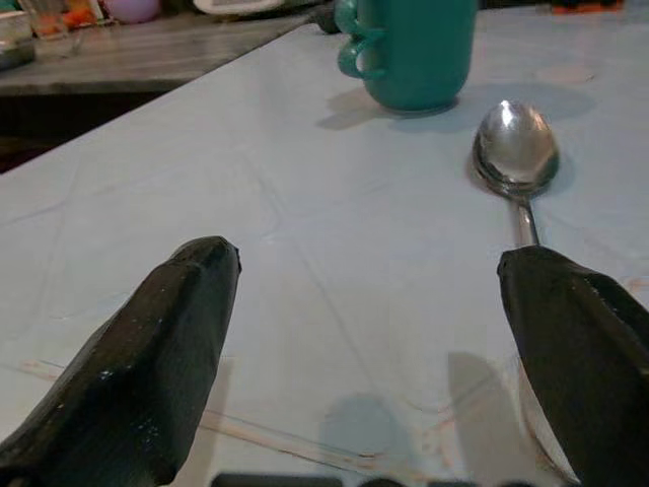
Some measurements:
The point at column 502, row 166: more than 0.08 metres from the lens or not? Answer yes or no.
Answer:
yes
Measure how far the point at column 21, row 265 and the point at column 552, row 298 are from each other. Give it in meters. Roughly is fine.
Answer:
0.21
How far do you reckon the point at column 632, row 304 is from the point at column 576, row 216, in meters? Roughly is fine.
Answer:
0.11
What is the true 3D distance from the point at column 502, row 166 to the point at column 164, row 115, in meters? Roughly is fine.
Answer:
0.28
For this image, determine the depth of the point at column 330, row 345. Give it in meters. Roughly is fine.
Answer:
0.13
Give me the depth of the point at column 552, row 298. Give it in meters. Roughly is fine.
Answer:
0.08
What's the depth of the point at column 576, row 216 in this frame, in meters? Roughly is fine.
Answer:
0.16
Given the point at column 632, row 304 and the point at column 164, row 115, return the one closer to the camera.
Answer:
point at column 632, row 304
